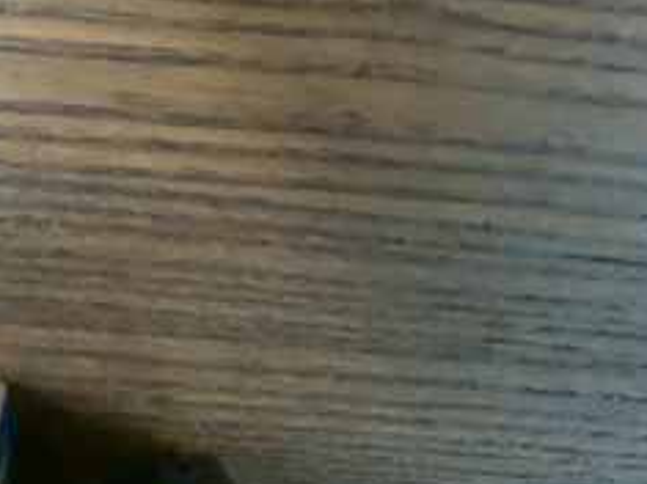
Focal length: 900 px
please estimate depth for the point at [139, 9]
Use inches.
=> approximately 3.3 inches
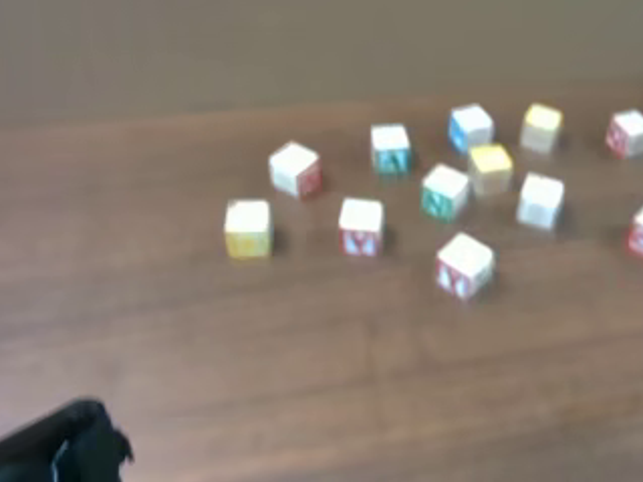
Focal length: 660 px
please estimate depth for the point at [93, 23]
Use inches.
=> approximately 23.3 inches
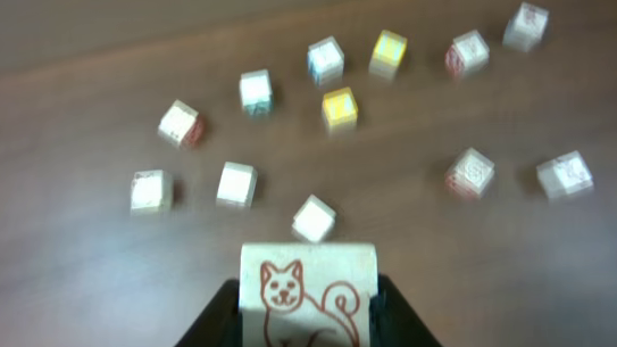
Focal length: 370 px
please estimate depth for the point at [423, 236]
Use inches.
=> approximately 14.8 inches
